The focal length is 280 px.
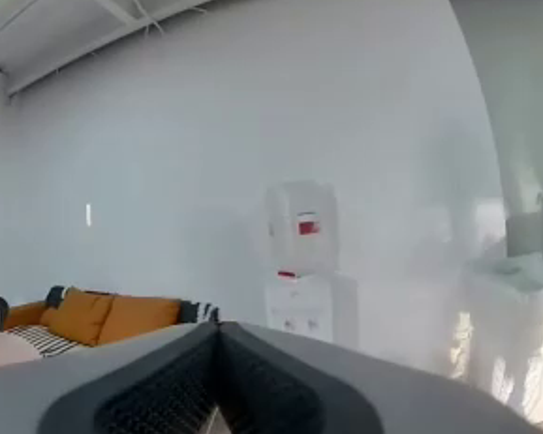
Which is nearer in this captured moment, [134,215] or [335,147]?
[335,147]

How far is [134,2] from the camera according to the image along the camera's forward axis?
1.650 metres

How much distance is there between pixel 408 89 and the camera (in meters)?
1.518

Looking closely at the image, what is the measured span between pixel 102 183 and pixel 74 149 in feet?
1.675

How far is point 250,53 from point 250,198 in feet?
3.231

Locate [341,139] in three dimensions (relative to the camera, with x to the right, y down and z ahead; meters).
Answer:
(0.409, -0.438, 1.605)

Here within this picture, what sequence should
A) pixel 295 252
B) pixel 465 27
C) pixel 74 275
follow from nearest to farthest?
pixel 295 252, pixel 465 27, pixel 74 275

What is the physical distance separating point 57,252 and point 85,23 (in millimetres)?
2079

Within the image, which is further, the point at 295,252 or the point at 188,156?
the point at 188,156

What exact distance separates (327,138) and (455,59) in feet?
3.083

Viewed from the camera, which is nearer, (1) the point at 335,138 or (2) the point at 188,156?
(1) the point at 335,138

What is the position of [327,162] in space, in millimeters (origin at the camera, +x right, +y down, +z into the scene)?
(329, -310, 1622)

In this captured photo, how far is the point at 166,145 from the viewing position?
6.084 ft

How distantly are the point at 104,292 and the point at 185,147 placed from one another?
130.7 cm

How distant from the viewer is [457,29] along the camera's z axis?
1437mm

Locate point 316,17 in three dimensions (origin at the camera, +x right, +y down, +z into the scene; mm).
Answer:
(339, -1300, 1628)

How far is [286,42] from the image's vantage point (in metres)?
1.671

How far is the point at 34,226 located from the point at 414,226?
3125mm

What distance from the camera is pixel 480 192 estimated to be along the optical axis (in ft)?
4.721

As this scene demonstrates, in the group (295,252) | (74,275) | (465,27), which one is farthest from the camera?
(74,275)

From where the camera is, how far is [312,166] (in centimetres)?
164.1

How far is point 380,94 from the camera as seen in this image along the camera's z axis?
1.553 m

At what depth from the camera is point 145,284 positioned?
1879 mm
